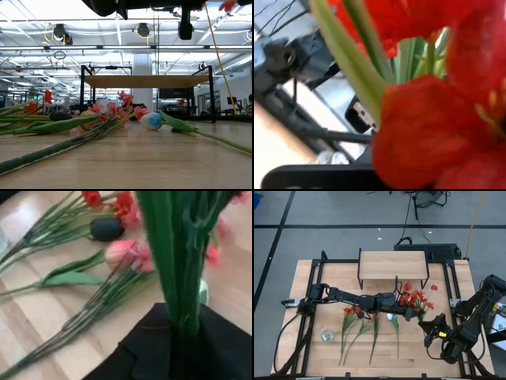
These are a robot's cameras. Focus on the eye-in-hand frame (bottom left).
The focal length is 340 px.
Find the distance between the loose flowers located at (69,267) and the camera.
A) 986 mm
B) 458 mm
B) 458 mm
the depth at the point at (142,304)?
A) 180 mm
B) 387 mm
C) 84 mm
B) 387 mm
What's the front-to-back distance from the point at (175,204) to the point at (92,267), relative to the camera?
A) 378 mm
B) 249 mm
A) 378 mm
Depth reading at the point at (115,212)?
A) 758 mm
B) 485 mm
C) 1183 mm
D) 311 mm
B) 485 mm
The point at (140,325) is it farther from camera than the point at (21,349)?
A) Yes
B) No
B) No
